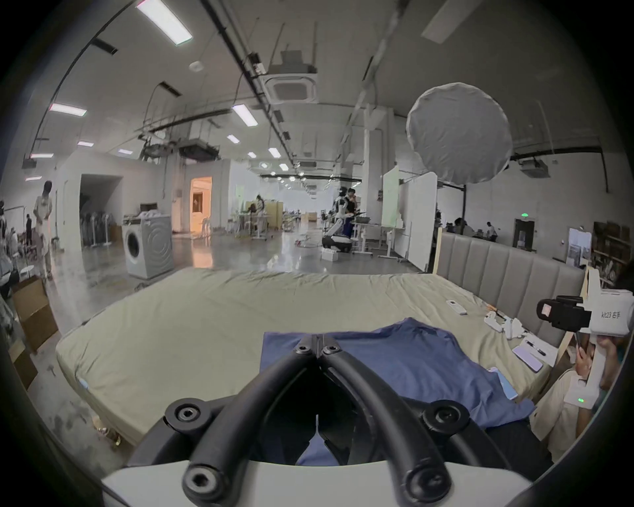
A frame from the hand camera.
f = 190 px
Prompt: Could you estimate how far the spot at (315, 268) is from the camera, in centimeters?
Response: Approx. 306.8 centimeters

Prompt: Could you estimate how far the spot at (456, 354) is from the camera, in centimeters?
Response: Approx. 44.5 centimeters

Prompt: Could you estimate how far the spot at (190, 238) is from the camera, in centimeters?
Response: Approx. 516.9 centimeters

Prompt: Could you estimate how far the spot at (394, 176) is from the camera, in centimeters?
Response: Approx. 397.3 centimeters

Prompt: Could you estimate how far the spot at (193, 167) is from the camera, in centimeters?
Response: Approx. 606.9 centimeters

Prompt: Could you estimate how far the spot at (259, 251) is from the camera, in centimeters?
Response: Approx. 425.8 centimeters

